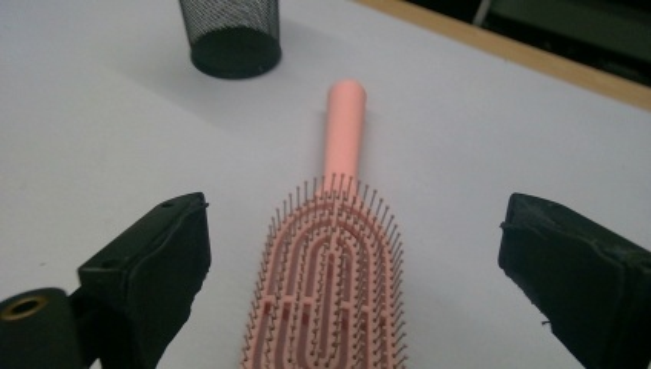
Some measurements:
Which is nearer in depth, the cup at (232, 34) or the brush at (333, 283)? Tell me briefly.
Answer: The nearer one is the brush.
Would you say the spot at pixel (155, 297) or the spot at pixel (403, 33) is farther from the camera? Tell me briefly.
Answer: I think the spot at pixel (403, 33).
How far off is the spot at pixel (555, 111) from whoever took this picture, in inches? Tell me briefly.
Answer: Looks like 11.9 in.
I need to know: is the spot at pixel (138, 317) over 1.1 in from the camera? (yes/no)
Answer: yes
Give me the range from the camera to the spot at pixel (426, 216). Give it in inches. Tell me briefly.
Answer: The camera is 8.5 in from the spot at pixel (426, 216).
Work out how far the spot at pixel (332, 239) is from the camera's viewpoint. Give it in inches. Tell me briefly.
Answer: 7.1 in or so.
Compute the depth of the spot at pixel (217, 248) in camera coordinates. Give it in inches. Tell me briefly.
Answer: It's about 7.4 in away.
